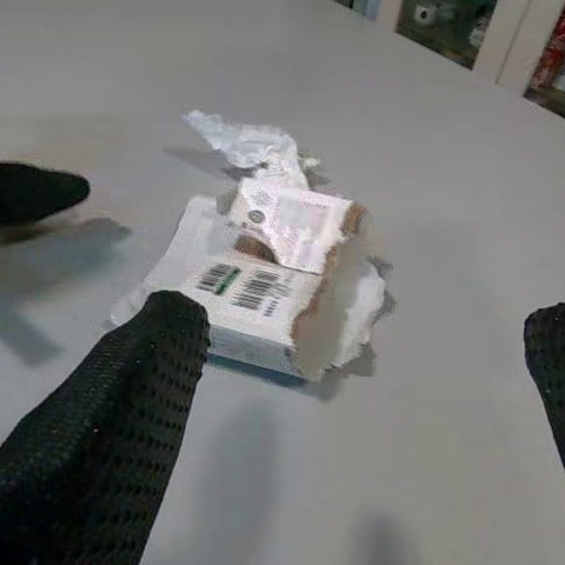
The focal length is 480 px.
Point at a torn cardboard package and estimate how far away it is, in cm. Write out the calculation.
Pixel: (272, 256)
Edge pixels: (180, 221), (384, 286)
Apparent span = sqrt((384 - 180)**2 + (286 - 221)**2) = 214 px
Real span ~ 12.1 cm
Depth = focal length * real span / apparent span = 480 * 12.1 / 214 = 27.1 cm
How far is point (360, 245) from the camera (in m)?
0.265
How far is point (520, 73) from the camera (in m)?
0.960
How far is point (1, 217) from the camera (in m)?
0.228
